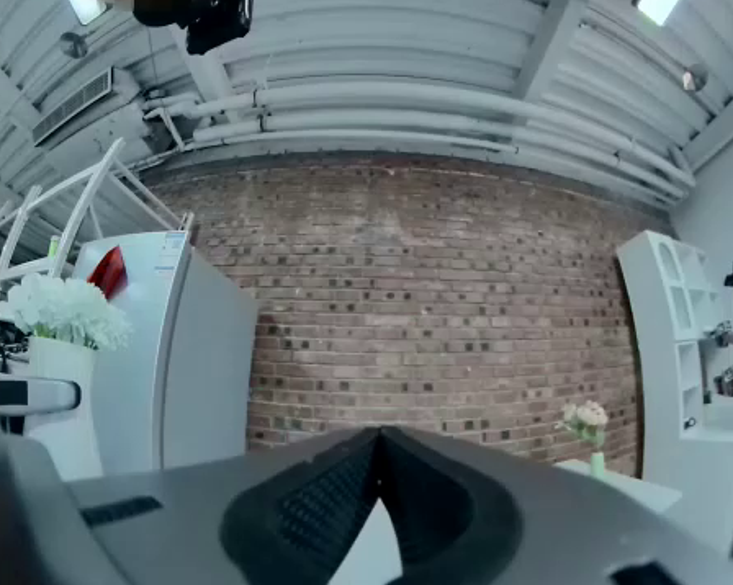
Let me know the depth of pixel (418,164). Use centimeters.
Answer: About 143.6 cm.
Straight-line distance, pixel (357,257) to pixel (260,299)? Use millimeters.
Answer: About 515 mm.
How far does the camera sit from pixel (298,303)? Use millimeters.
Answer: About 1147 mm.
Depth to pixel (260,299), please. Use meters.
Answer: About 1.155 m.
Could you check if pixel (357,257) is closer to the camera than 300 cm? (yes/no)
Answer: Yes.
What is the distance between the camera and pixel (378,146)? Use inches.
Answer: About 58.6 in.
